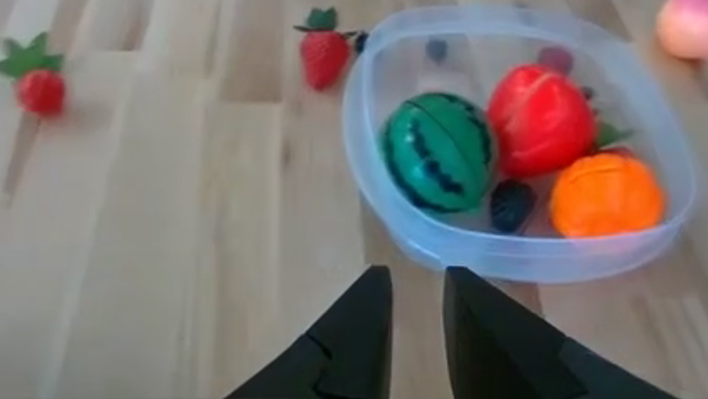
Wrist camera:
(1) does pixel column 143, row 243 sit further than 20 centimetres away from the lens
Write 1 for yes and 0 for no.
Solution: 1
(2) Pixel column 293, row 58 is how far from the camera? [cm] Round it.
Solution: It's 36 centimetres away.
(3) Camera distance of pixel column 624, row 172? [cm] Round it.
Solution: Looks like 25 centimetres.
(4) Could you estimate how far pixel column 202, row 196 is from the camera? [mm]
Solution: The camera is 291 millimetres from pixel column 202, row 196.
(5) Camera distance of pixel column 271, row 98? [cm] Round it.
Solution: That's 34 centimetres.
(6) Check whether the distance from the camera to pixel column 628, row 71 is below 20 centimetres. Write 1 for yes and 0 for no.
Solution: 0
